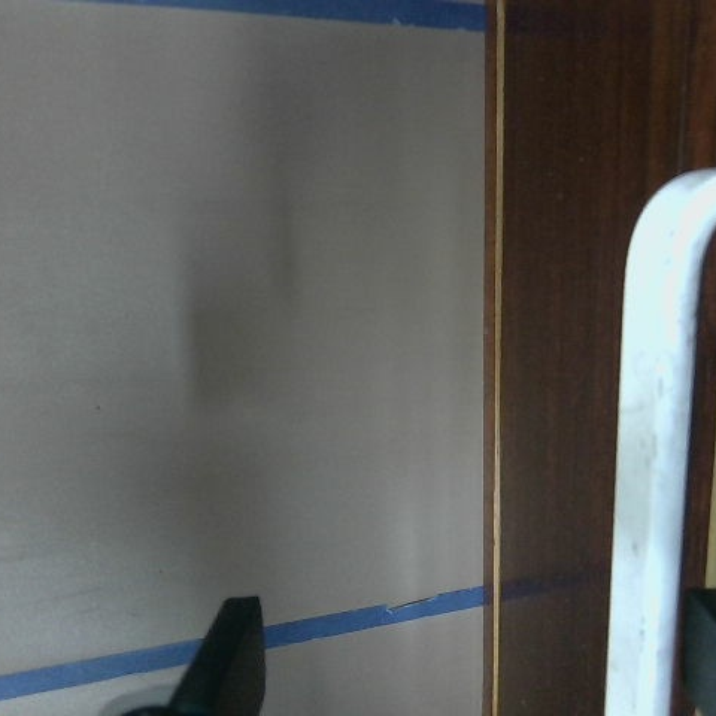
distance left right from fingers to the handle located at (680,217)? Use a full sentence.
Centering the tool tip on the handle located at (680,217) calls for a sideways translation of 1.4 inches right.
How much should the hand move up or down, in its own frame, to line up with the handle located at (680,217)? Use a full sentence.
Seen from the wrist camera, the handle located at (680,217) sits off the gripper axis vertically, at 3.4 inches up.
What's the camera depth reading for the handle located at (680,217)? Use a full sentence.
The camera is separated from the handle located at (680,217) by 4.8 inches.
